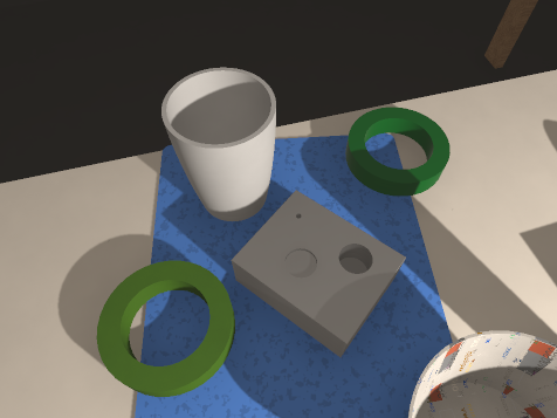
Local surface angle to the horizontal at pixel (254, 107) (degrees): 87
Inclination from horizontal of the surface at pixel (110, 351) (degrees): 0
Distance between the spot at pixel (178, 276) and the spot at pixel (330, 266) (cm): 14
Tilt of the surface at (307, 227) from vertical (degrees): 90
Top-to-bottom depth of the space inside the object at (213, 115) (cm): 12
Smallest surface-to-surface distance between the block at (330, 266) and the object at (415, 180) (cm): 8
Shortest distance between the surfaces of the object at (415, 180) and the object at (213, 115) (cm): 9
